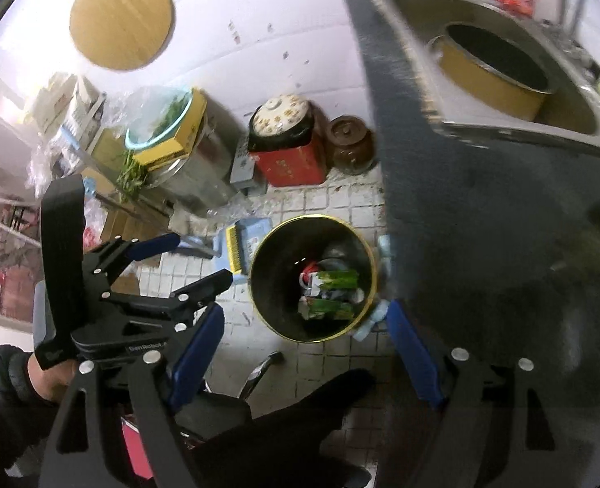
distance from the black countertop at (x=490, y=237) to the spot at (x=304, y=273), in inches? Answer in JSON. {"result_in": 20.8}
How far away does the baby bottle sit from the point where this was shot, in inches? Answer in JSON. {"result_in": null}
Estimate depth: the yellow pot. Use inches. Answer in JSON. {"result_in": 8.7}
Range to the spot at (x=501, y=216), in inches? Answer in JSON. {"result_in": 5.8}
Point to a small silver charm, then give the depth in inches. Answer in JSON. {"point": null, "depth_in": null}
